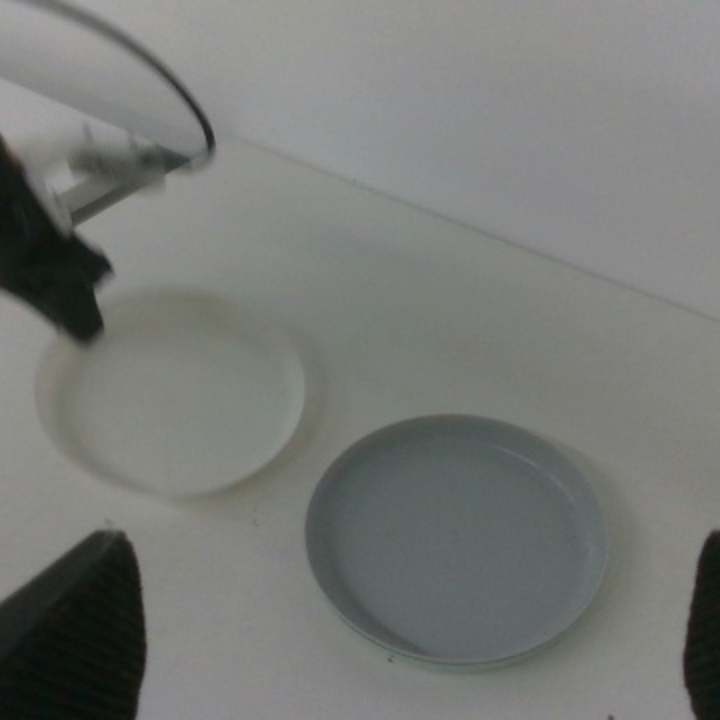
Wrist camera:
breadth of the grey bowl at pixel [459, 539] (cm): 18
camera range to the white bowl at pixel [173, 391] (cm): 67
